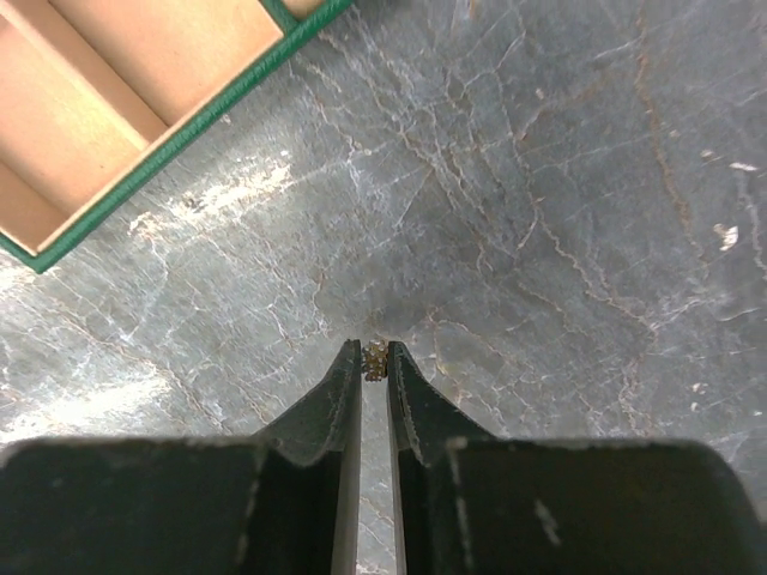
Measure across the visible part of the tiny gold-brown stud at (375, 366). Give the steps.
Physical span ~ 1.3 cm
Edges: (375, 342), (375, 381)
Apparent span = 381 - 342 = 39 px
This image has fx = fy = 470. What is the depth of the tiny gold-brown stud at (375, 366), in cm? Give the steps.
Distance from the camera = focal length * physical span / apparent span = 470 * 1.3 / 39 = 15.7 cm
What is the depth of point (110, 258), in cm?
14.2
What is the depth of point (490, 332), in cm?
16.3
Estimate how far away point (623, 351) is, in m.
0.170
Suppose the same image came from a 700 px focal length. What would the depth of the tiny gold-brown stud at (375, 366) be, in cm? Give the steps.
Distance from the camera = focal length * physical span / apparent span = 700 * 1.3 / 39 = 23.3 cm
